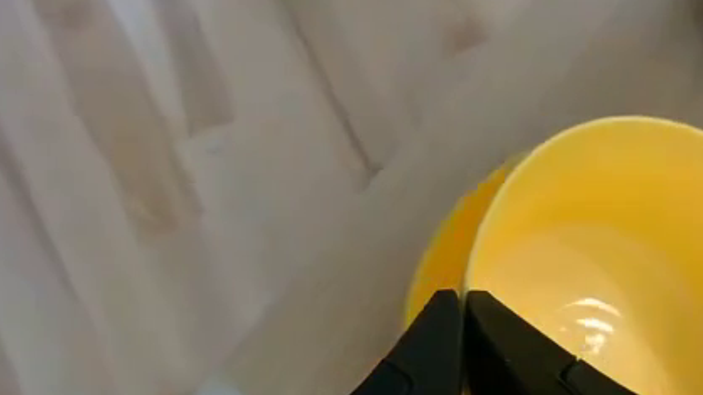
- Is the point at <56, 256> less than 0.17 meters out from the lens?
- No
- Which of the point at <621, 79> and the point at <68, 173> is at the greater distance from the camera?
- The point at <68, 173>
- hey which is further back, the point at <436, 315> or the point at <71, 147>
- The point at <71, 147>
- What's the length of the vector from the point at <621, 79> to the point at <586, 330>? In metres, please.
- 0.109 meters
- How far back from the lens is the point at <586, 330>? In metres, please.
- 0.148 meters
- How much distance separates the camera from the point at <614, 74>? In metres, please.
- 0.206 meters
